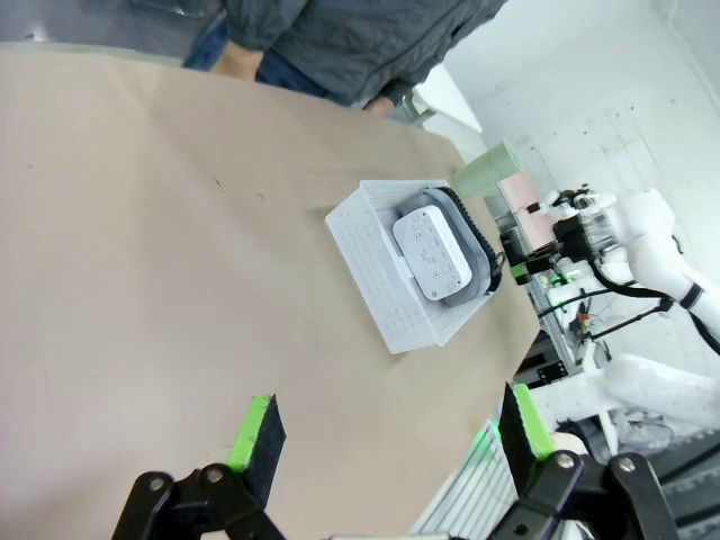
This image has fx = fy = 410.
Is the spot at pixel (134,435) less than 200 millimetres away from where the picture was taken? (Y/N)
N
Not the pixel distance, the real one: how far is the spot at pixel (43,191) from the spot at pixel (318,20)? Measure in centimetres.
47.4 centimetres
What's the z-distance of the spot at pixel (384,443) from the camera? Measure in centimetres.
42.5 centimetres
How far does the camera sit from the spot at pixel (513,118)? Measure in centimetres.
264.8 centimetres
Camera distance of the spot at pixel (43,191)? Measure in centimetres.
24.9 centimetres
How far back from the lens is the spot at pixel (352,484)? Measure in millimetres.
369 millimetres
